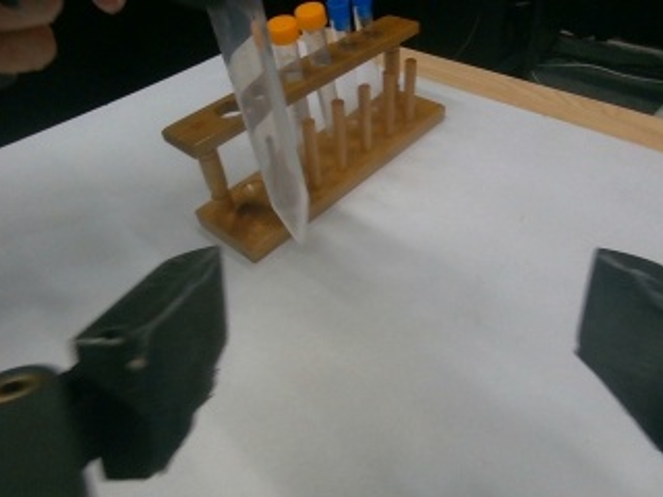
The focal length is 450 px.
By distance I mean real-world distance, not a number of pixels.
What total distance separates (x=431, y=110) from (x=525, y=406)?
28.0 centimetres

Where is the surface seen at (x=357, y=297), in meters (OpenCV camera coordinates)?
(0.017, 0.031, 0.289)

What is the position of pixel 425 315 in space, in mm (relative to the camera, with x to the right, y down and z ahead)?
(58, 41, 273)

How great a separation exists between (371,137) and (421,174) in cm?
5.1

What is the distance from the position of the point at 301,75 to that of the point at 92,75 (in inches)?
18.08

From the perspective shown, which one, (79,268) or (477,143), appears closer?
(79,268)

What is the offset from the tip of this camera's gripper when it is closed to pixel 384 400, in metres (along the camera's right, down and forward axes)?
(0.013, 0.075, 0.127)

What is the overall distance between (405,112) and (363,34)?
74 millimetres

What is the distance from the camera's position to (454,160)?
15.00 inches

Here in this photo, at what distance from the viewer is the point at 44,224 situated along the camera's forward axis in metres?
0.375

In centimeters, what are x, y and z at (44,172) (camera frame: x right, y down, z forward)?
(-26.5, -7.0, 43.1)

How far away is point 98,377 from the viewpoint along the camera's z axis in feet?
0.213

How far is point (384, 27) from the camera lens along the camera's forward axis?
1.245 feet

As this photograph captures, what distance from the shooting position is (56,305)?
12.27 inches

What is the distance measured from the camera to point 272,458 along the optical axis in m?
0.223

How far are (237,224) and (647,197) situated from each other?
12.07 inches

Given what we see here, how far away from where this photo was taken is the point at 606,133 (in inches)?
16.64

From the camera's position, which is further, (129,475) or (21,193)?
(21,193)

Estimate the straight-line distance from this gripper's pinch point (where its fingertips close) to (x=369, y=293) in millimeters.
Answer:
180

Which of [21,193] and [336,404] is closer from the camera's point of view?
[336,404]

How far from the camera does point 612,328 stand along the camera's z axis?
0.077 meters

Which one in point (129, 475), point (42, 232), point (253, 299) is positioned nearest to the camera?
point (129, 475)

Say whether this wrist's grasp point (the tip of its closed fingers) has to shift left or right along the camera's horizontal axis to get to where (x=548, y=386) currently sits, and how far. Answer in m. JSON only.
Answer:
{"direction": "right", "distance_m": 0.100}

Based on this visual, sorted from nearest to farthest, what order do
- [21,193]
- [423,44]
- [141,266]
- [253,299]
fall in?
[253,299], [141,266], [21,193], [423,44]

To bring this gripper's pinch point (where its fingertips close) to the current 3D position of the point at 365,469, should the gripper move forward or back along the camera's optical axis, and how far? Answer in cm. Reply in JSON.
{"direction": "forward", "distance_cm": 10.3}

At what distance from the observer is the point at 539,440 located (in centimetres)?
21.4

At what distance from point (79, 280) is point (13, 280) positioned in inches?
1.98
